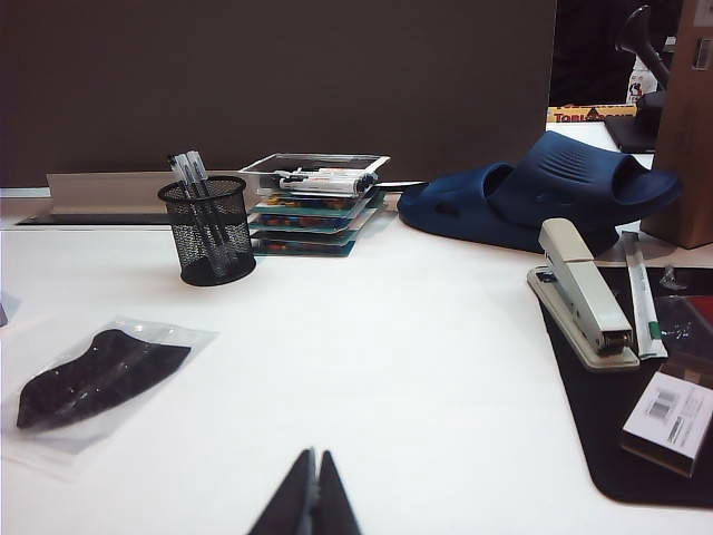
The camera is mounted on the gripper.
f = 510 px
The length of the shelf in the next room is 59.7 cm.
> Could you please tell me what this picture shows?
It shows a white tabletop with a mesh pen holder, a stack of clear cases, blue slides, a stapler and a few other small items, with the tip of a dark gripper at the bottom edge.
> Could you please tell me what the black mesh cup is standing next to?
The black mesh cup is next to a stack of clear, flat cases.
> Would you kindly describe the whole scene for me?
A white table stands in front of a dark panel, with a black mesh cup of pens, a stack of clear cases and a pair of navy slides toward the back. On the right, a beige stapler, a slim white packet and a small box sit on or by a black mat, near a brown cardboard box. A black item in a clear plastic bag lies on the left, and dark gripper fingers show at the bottom.
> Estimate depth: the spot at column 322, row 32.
27.4 inches
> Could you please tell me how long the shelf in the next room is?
The shelf in the next room is 59.7 cm long.
